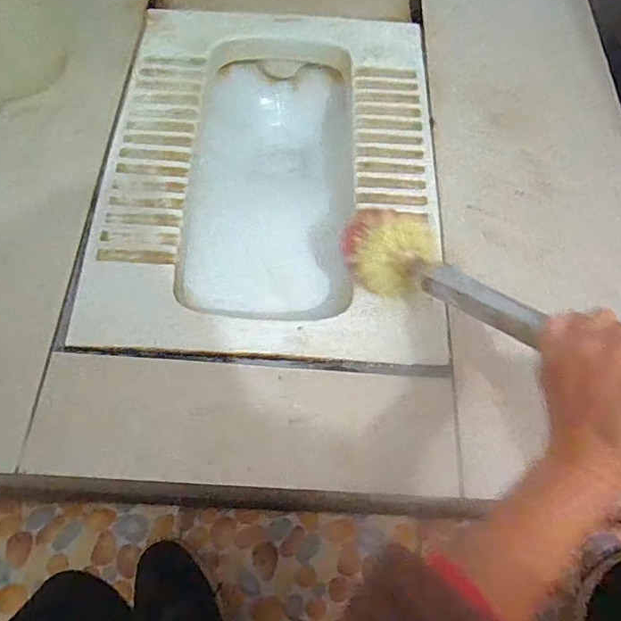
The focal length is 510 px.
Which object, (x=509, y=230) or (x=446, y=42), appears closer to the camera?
(x=509, y=230)

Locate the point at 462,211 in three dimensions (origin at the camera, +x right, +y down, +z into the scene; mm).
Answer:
(185, -120, 624)

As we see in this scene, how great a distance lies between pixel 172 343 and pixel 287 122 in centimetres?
47.6

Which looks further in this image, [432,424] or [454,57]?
[454,57]

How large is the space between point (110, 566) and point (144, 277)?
0.36 meters

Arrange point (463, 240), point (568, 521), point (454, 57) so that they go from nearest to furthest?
1. point (568, 521)
2. point (463, 240)
3. point (454, 57)

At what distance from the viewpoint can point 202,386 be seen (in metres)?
0.52

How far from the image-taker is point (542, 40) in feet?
2.50

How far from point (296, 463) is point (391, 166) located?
0.39 metres

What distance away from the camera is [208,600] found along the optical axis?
1.897ft

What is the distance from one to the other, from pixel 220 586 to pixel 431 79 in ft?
2.37

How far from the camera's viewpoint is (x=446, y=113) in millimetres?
695

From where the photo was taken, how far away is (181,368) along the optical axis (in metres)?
0.52

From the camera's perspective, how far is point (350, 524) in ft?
2.10

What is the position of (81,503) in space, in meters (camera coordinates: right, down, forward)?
(-0.288, 0.243, 0.636)

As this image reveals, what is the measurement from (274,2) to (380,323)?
58.4cm

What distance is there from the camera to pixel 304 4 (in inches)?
31.75

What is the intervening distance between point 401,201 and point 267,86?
0.34m

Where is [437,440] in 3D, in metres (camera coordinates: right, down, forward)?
(0.126, 0.129, 0.509)

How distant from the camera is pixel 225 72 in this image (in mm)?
783

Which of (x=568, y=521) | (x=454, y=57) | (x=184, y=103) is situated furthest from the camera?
(x=454, y=57)

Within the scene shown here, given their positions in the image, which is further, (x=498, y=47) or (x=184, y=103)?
(x=498, y=47)

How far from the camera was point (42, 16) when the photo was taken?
0.63 metres
